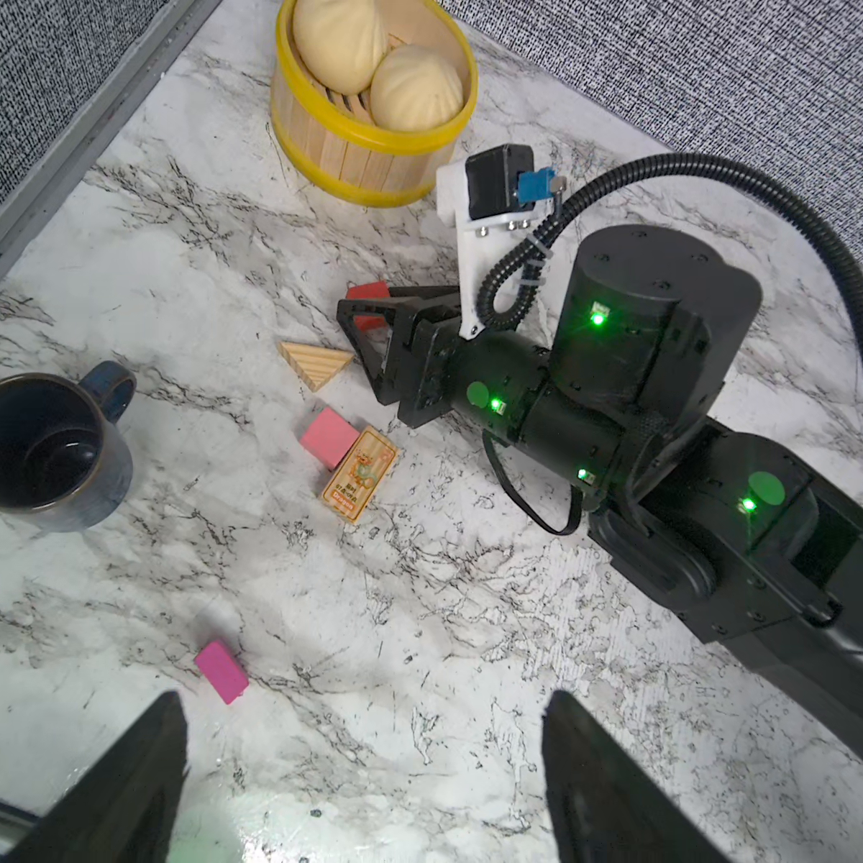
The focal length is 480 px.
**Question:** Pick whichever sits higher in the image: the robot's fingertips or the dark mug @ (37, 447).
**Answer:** the dark mug @ (37, 447)

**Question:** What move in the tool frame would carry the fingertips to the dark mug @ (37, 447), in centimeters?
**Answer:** 18.4cm left, then 3.9cm down, then 18.8cm forward

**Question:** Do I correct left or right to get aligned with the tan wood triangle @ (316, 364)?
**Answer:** left

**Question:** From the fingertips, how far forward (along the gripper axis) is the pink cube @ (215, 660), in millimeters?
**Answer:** roughly 127mm

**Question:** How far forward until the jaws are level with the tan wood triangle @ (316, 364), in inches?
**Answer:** roughly 10.6in

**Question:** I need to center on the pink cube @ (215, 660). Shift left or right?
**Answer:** left

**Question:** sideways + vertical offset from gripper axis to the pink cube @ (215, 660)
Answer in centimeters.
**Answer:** 7.9cm left, then 13.2cm down

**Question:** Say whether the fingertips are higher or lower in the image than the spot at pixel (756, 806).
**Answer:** higher

